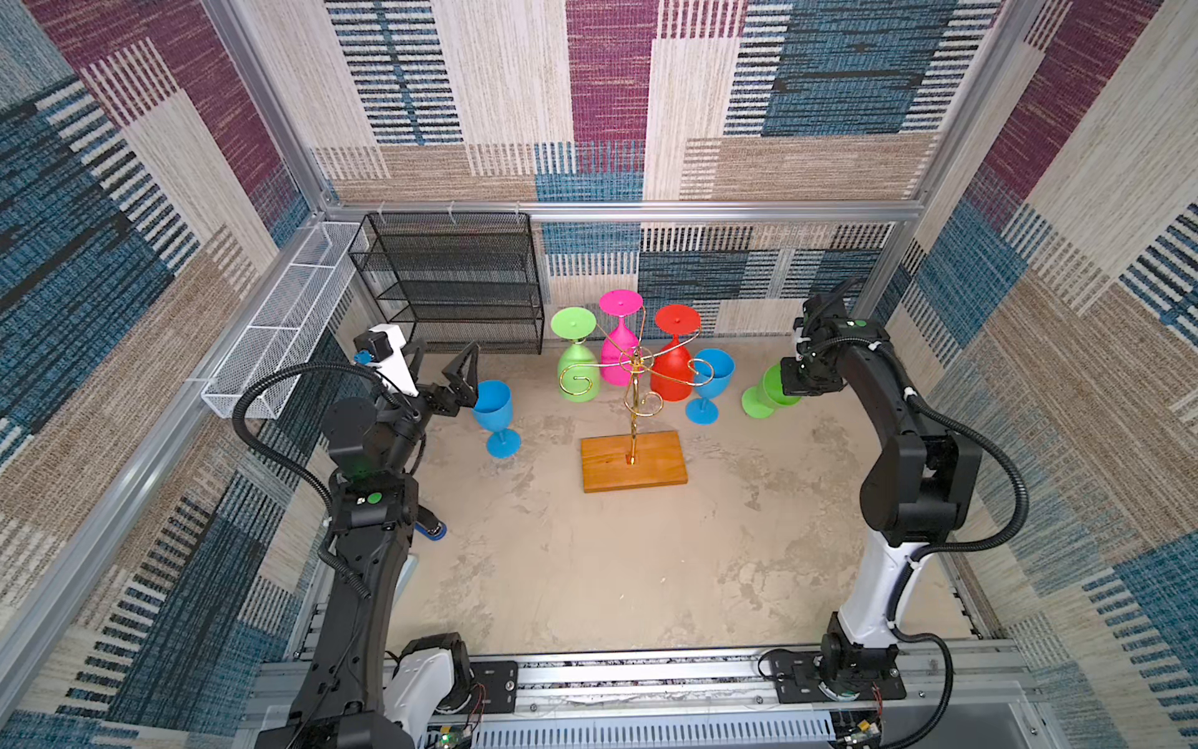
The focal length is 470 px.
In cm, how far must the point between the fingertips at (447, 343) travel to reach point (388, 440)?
18.5
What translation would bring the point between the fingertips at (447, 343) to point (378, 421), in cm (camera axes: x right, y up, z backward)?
-2.0, -10.0, 16.6
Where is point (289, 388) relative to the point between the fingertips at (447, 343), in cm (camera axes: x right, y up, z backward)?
-24.4, -6.5, -2.5
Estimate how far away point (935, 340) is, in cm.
94.8
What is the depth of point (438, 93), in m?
0.794
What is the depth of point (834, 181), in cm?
94.0
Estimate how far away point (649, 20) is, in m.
0.721
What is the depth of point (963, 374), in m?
0.875
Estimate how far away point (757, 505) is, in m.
0.942
